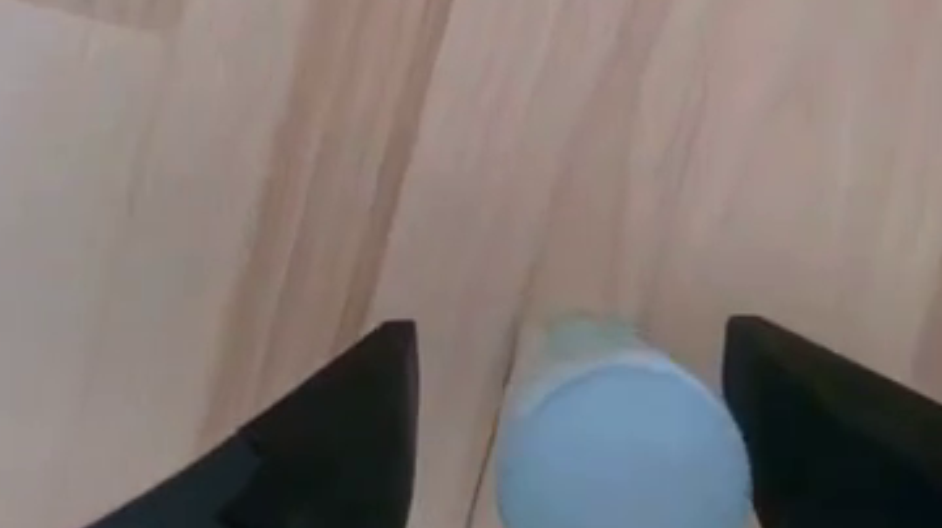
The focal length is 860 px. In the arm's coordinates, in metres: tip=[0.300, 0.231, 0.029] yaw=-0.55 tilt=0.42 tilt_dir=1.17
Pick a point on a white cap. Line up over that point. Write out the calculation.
White cap: at (621, 471)
Going straight down, the gripper lands at: (576, 364)
Offset right in the picture: about 0.004 m
Offset up in the picture: about -0.008 m
Picture right, in the arm's axes = (cos(yaw), sin(yaw)) = (cos(-0.55), sin(-0.55)) = (0.853, -0.523)
Picture up, in the arm's axes = (-sin(yaw), cos(yaw)) = (0.523, 0.853)
Move = offset right * picture right + offset up * picture up = 0.004 * (0.853, -0.523) + (-0.008) * (0.523, 0.853) = (-0.001, -0.009) m
Target = tip + move = (0.300, 0.231) + (-0.001, -0.009) = (0.299, 0.222) m
Distance to move = sqrt((-0.001)^2 + (-0.009)^2) = 0.009 m
Lined up to begin with (within 0.02 m)? 0.009 < 0.02, so yes
